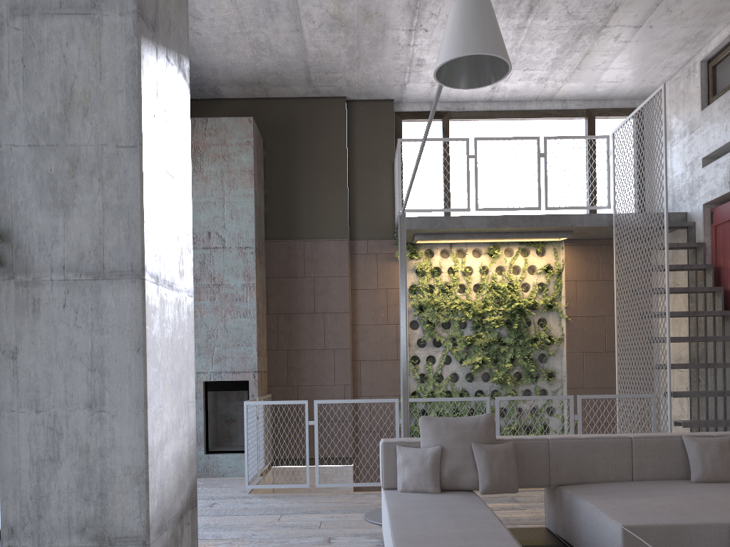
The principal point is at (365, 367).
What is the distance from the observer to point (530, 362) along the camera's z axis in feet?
29.1

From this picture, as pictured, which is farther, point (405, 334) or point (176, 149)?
point (405, 334)

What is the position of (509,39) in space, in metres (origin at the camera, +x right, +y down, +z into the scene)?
(1.67, -3.81, 7.25)

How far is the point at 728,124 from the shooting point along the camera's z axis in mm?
7028

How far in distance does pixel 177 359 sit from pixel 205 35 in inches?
252

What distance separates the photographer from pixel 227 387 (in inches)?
313

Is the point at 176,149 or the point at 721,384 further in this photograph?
the point at 721,384

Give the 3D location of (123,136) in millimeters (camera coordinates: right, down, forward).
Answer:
(-658, -631, 1705)

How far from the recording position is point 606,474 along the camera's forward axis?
15.2 ft

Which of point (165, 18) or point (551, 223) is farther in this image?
point (551, 223)

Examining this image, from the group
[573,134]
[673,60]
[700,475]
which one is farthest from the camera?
[573,134]

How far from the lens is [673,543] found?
11.5 ft

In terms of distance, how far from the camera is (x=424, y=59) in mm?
7686

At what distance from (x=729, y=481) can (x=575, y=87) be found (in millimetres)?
6190

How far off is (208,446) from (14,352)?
21.0ft

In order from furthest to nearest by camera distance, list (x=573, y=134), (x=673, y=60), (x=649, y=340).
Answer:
(x=573, y=134) > (x=673, y=60) > (x=649, y=340)

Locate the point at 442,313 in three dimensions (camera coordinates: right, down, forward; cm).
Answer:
(110, -78, 891)

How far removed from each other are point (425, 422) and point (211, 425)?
4.23 meters

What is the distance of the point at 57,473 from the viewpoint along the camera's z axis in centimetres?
170

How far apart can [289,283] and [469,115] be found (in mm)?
3537

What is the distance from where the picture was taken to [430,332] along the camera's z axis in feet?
29.2

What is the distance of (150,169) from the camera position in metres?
1.77

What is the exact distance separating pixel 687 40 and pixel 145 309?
8.05 m
